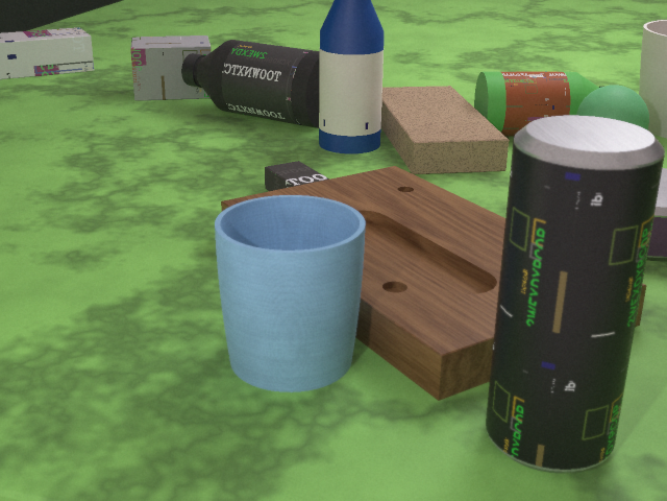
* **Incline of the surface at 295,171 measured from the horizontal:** 0°
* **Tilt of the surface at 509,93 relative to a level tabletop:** 56°
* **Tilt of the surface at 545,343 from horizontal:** 90°
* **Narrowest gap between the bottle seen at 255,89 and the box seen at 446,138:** 28 millimetres
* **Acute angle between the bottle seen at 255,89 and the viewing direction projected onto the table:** 60°
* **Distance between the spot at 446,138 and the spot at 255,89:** 188 millimetres
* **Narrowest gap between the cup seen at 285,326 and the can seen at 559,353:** 67 millimetres
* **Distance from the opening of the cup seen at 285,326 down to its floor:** 67 millimetres
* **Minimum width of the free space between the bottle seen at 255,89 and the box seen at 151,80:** 5 millimetres
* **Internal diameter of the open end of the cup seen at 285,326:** 63 millimetres
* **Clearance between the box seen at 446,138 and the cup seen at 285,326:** 248 millimetres
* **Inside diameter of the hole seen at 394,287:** 13 millimetres
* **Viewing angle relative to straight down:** 66°
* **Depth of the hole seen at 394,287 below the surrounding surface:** 4 millimetres
